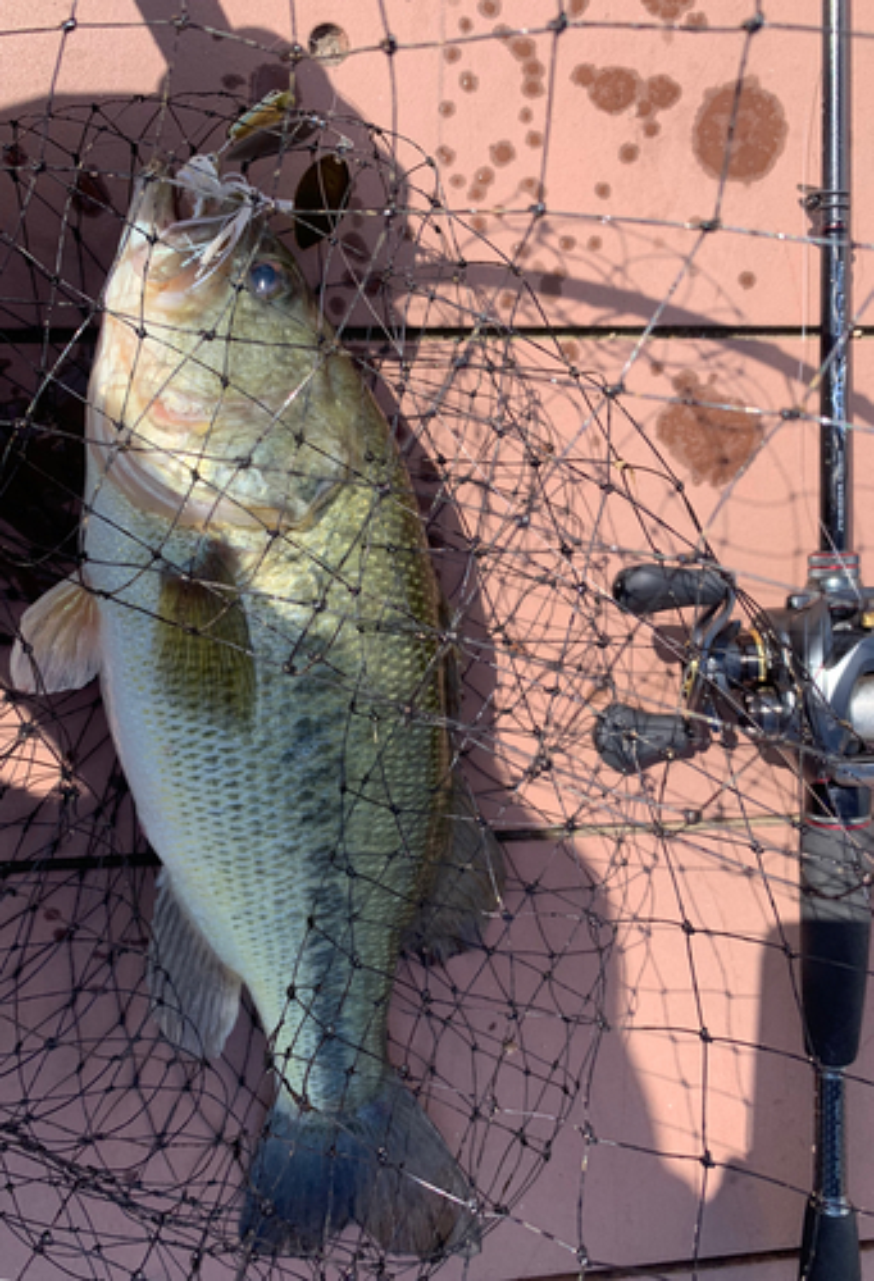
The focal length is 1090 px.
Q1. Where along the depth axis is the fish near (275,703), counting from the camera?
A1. 31.1 centimetres

